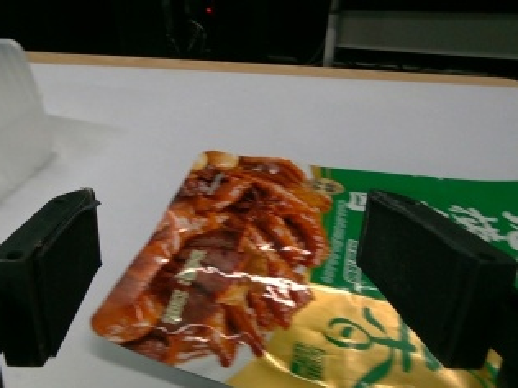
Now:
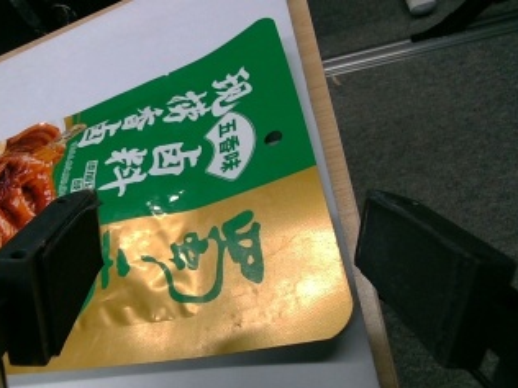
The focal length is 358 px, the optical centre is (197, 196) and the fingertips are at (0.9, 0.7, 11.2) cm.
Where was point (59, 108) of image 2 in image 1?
[292, 150]
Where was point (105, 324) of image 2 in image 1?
out of view
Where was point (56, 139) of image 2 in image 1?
[310, 185]
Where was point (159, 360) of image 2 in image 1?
out of view
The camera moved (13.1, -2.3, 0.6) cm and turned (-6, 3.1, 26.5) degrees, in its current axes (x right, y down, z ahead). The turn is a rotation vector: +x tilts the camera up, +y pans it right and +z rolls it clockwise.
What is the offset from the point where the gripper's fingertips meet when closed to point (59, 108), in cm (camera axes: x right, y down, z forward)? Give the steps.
Match in image 1: (292, 150)
Lens distortion: small
With the camera's turn undone = (292, 150) rotated by (6, -3.1, -26.5) degrees = (235, 79)
Disparity in x = 235 - 59 = 176 px
Pixels from centre = 235 - 197 = 38 px
Depth = (focal length * move right - pixels from centre * move ahead) / disparity = (358 * 13.1 - 38 * 0.6) / 176 = (4689.8 - 22.8) / 176 = 4667 / 176 = 26.5 cm
Right of the camera = (x - centre x) * depth / focal length = (59 - 197) * 26.5 / 358 = -10.2 cm
Down from the camera = (y - centre y) * depth / focal length = (108 - 196) * 26.5 / 358 = -6.5 cm
Offset = (right, down, depth) - fingertips = (-10.2, -6.5, 26.5) - (0.9, 0.7, 11.2) = (-11.1, -7.2, 15.3) cm
Between the fingers? no
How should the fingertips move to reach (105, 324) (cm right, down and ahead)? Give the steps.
Match in image 1: out of view, so can't triangulate
Depth: about 13.4 cm
Right of the camera = (x - centre x) * depth / focal length = (105 - 197) * 13.4 / 358 = -3.4 cm
Down from the camera = (y - centre y) * depth / focal length = (324 - 196) * 13.4 / 358 = 4.8 cm
Offset = (right, down, depth) - fingertips = (-3.4, 4.8, 13.4) - (0.9, 0.7, 11.2) = (-4.3, 4.1, 2.2) cm
Between the fingers? no
